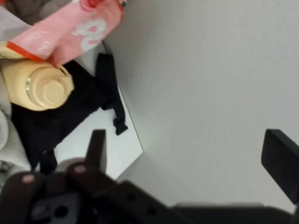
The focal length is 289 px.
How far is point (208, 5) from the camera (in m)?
0.540
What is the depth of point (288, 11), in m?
0.452
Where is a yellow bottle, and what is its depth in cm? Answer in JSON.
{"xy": [37, 86], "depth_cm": 46.8}
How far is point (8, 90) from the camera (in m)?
0.517
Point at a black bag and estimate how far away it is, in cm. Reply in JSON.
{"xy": [53, 122], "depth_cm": 64.5}
